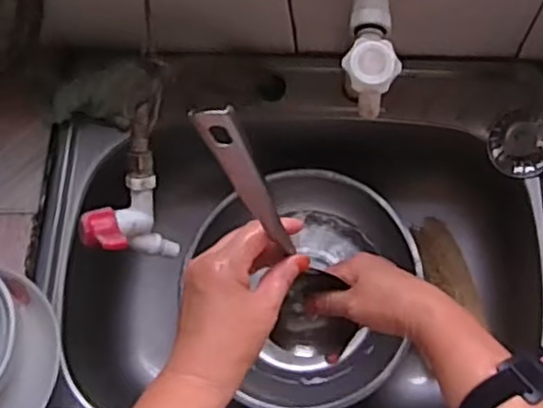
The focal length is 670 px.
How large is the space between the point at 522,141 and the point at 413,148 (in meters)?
0.140

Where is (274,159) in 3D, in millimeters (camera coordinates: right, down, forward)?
(7, -58, 850)

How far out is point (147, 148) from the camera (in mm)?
602

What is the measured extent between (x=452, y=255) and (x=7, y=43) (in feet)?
1.720

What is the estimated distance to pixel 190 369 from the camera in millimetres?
456

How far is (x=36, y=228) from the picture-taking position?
730 millimetres

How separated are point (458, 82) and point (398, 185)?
0.161m

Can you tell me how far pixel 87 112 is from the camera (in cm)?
73.9

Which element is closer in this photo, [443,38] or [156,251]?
[156,251]

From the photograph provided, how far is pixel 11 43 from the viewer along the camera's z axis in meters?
0.702

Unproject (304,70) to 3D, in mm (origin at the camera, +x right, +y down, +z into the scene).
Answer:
(41, -157, 777)

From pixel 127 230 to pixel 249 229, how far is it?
0.524 ft

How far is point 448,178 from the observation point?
787mm

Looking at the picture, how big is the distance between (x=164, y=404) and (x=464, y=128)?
17.65 inches

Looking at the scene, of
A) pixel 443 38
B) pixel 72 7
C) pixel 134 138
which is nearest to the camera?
pixel 134 138

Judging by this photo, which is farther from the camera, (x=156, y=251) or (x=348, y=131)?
(x=348, y=131)

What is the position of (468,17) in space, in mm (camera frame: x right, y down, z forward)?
(263, -250, 852)

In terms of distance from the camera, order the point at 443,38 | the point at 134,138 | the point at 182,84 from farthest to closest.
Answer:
the point at 443,38 → the point at 182,84 → the point at 134,138

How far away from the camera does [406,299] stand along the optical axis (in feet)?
1.705

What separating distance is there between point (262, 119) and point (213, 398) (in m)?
0.424

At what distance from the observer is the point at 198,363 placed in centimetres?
45.6

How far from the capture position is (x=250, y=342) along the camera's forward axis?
1.547ft

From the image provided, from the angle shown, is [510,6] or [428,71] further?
[510,6]
